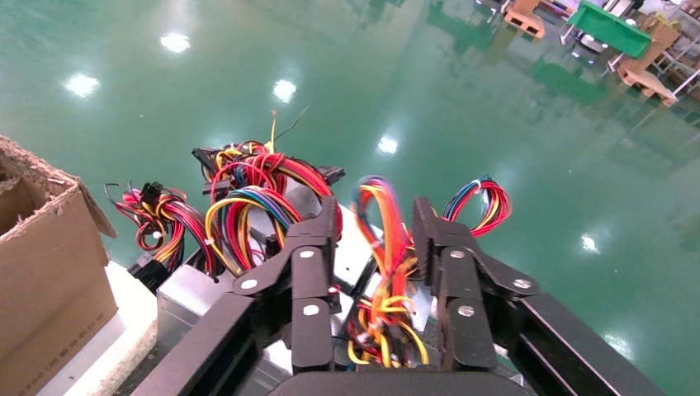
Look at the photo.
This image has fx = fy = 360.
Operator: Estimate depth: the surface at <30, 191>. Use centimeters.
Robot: about 38.0 cm
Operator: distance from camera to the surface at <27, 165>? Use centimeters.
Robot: about 34.8 cm
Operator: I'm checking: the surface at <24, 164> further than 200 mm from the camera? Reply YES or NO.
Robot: YES
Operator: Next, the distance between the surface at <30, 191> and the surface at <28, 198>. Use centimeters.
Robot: about 1.4 cm
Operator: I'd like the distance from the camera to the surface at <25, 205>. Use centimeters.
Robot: about 39.0 cm
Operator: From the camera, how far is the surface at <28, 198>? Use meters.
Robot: about 0.388 m
